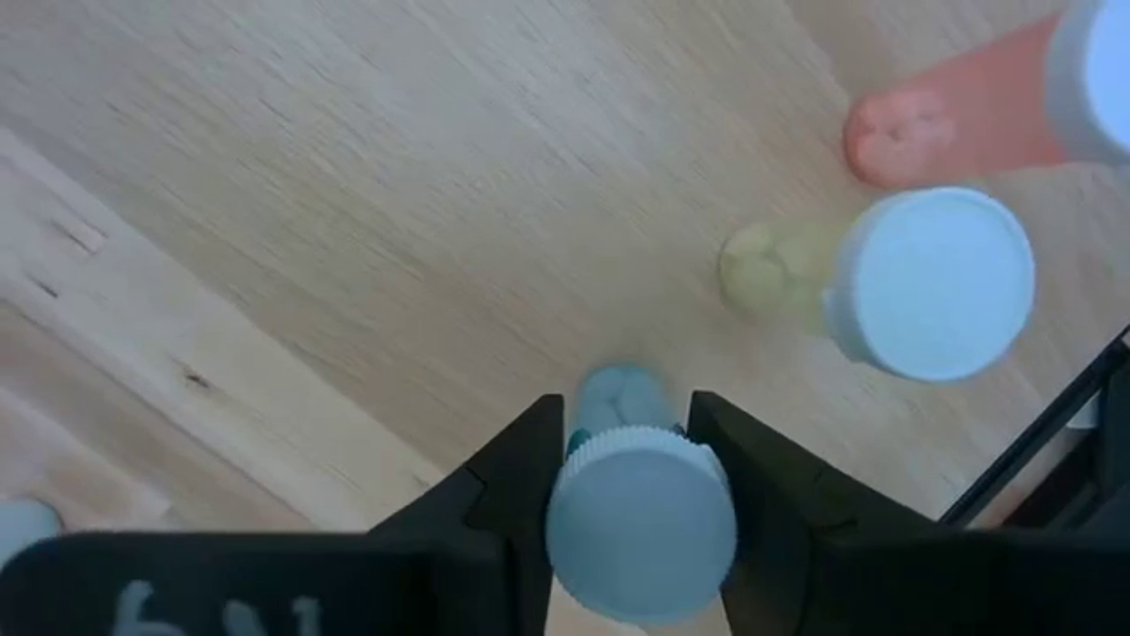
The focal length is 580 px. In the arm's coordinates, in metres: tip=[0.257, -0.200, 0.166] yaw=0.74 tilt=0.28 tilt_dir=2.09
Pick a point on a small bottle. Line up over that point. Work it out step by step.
Small bottle: at (640, 513)
Where the gripper would land: (625, 424)
Offset right in the image ~ -0.003 m
Offset up in the image ~ -0.002 m
Image right, in the arm's axes = (cos(yaw), sin(yaw)) = (cos(0.74), sin(0.74)) = (0.738, 0.674)
Image up, in the arm's axes = (-sin(yaw), cos(yaw)) = (-0.674, 0.738)
Move = offset right * image right + offset up * image up = -0.003 * (0.738, 0.674) + (-0.002) * (-0.674, 0.738) = (-0.001, -0.003) m
Goal = tip + move = (0.257, -0.200) + (-0.001, -0.003) = (0.256, -0.203) m
Length of the move = sqrt((-0.001)**2 + (-0.003)**2) = 0.003 m
Lined up before the move (within 0.02 m)? 0.003 < 0.02, so yes
